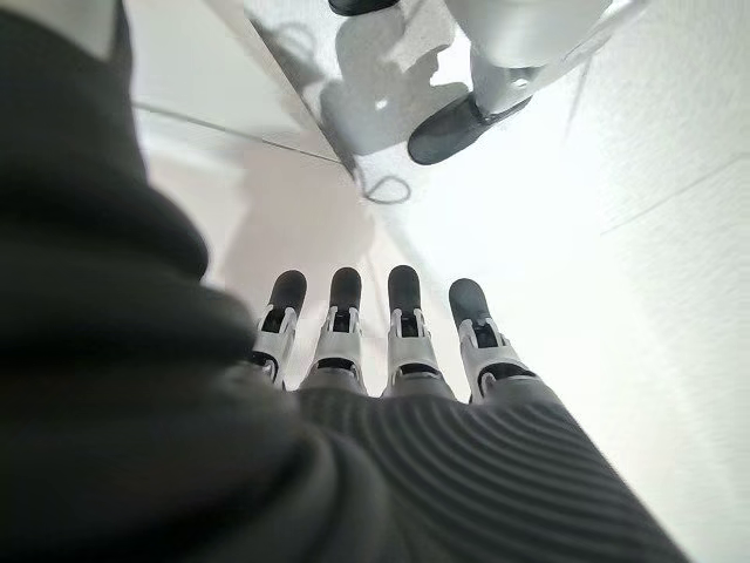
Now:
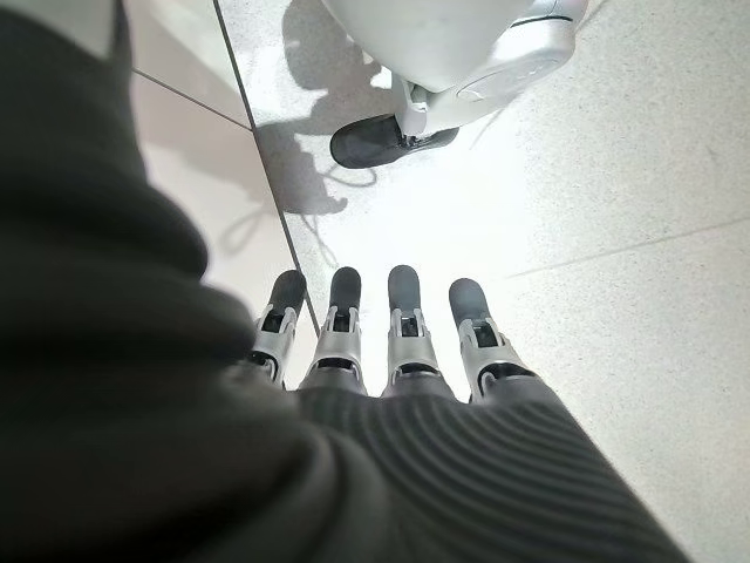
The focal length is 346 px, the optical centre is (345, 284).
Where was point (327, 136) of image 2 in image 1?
[402, 143]
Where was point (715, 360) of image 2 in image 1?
out of view
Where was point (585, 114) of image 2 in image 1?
[666, 23]
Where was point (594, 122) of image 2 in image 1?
[679, 27]
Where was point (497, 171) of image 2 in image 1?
[590, 112]
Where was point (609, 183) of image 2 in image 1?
[718, 83]
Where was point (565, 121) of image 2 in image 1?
[648, 36]
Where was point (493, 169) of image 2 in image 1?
[585, 111]
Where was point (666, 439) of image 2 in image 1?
out of view
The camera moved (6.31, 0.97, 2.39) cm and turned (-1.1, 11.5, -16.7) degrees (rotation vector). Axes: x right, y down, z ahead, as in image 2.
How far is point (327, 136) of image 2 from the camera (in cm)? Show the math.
Same point in image 1: (402, 143)
Lens distortion: small
Without the rotation = (402, 143) rotated by (1.1, -11.5, 16.7) degrees = (371, 151)
Shift in x = 371 − 327 = 44 px
Pixels from centre = 371 − 345 = 26 px
Depth = (focal length × move right − pixels from centre × move ahead) / shift = (346 × 6.31 − 26 × 2.39) / 44 = (2183.26 − 62.14) / 44 = 2121.12 / 44 = 48.2 cm
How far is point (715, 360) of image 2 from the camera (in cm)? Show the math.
Same point in image 1: out of view, so can't triangulate
Depth ≈ 48.1 cm
